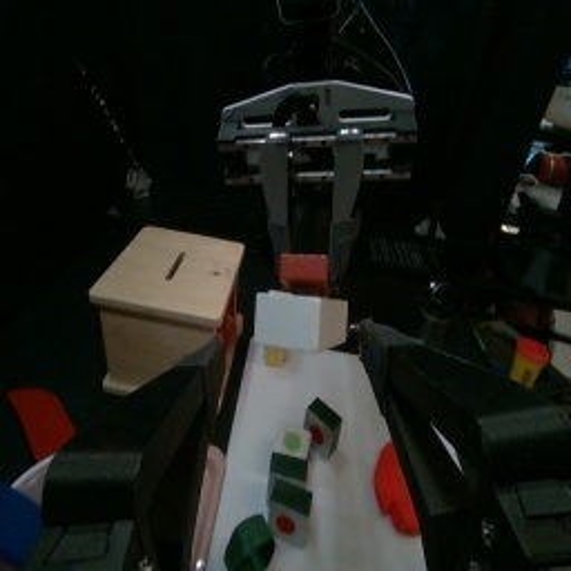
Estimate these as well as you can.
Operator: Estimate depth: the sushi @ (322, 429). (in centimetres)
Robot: 38.0
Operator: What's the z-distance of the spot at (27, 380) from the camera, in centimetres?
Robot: 43.6
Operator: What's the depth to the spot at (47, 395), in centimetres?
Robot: 42.1
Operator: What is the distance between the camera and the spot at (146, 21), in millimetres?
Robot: 786
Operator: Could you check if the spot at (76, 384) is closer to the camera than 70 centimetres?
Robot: yes
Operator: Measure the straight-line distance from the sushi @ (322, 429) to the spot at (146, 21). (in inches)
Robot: 31.0
